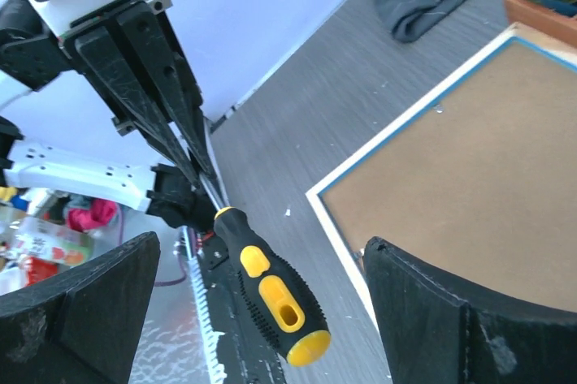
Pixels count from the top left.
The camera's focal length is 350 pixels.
* **the screwdriver lateral displacement:** Right by 0.3 in.
